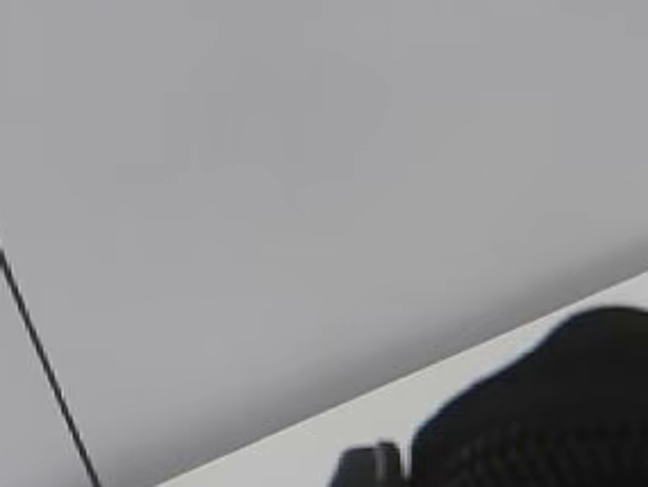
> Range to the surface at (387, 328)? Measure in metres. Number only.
0.513
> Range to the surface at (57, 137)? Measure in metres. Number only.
0.420
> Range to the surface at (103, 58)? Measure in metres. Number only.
0.413
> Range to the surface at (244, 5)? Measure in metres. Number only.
0.422
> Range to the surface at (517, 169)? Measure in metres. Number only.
0.500
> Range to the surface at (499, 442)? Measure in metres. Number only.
0.097
